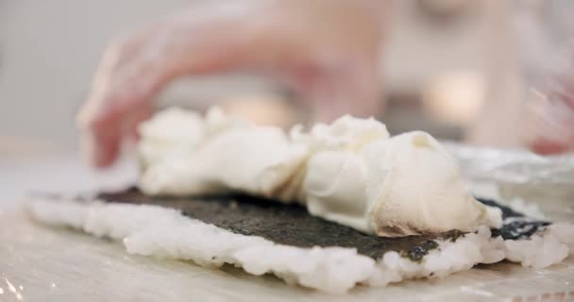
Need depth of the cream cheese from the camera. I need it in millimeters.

Looking through the camera, the cream cheese is about 396 millimetres away.

